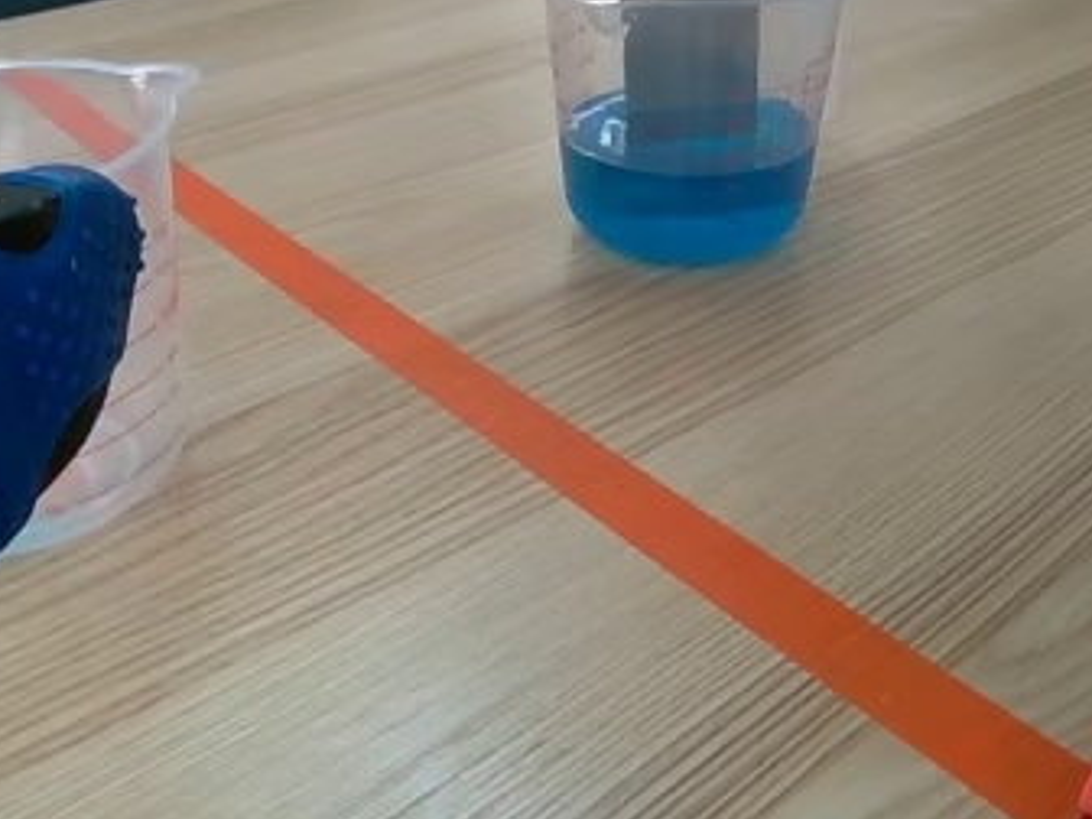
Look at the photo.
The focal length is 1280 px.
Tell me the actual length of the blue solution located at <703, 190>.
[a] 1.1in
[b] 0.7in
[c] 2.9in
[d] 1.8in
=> [c]
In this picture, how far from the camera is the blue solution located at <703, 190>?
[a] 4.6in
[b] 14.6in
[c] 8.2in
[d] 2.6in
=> [b]
